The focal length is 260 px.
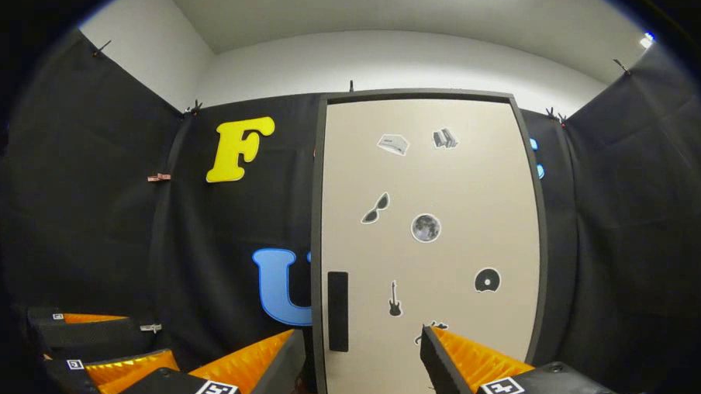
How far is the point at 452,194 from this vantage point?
1.193 feet

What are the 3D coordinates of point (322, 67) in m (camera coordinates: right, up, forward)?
(-0.183, 0.935, 1.376)

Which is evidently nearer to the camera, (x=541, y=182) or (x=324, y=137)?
(x=324, y=137)

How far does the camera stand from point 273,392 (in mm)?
73

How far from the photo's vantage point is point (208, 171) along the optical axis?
0.90m

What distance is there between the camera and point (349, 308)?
1.133 feet

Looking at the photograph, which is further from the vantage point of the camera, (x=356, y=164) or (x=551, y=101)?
(x=551, y=101)

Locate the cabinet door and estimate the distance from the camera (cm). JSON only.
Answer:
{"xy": [430, 266], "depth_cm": 34.1}

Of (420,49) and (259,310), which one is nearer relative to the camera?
(259,310)

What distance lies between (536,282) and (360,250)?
0.30 metres

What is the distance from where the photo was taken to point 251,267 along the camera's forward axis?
0.78 meters

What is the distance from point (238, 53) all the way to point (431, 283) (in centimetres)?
218.2

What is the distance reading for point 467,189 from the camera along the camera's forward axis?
360 mm

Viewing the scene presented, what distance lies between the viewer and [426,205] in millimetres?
368

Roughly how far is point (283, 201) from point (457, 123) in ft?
2.11

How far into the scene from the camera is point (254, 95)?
135.0 cm

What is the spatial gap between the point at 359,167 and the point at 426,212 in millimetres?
137

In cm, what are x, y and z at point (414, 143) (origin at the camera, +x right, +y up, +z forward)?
(10.7, 10.5, 40.2)
